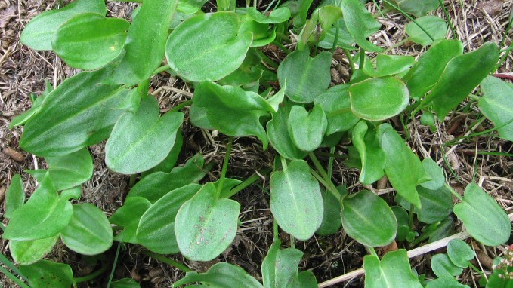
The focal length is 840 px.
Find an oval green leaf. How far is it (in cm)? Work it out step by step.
Pixel: (207, 47)
Edge pixels: (168, 61), (249, 32)
Size in the image = √((249 − 168)² + (61 − 32)²) = 86 px
Physical size ≈ 3.9 cm
Depth = focal length × physical size ÷ size in the image = 840 × 3.9 ÷ 86 = 38.1 cm
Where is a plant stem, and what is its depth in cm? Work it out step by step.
Pixel: (167, 261)
Edge pixels: (143, 250), (191, 271)
Size in the image = √((191 − 143)² + (271 − 250)²) = 52 px
Physical size ≈ 2.6 cm
Depth = focal length × physical size ÷ size in the image = 840 × 2.6 ÷ 52 = 42.0 cm
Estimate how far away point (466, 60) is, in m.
0.39
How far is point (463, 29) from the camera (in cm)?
44.1
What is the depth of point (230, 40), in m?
0.38
